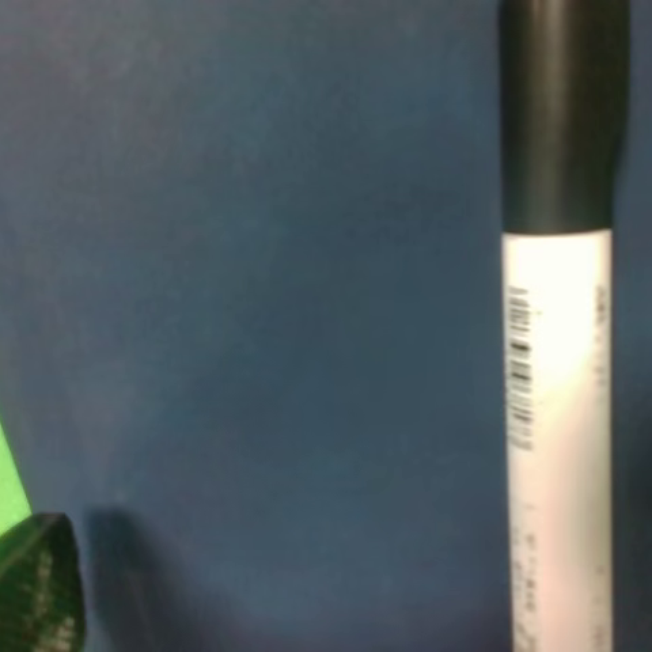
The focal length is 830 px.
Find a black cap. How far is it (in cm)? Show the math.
Pixel: (564, 67)
Edge pixels: (501, 117), (625, 117)
Span in pixels = 625 - 501 = 124 px
Real span ≈ 1.8 cm
Depth = focal length · real span / span in pixels = 830 · 1.8 / 124 = 12.0 cm
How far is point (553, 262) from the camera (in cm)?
12.2
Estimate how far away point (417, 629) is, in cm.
14.7
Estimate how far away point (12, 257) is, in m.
0.131
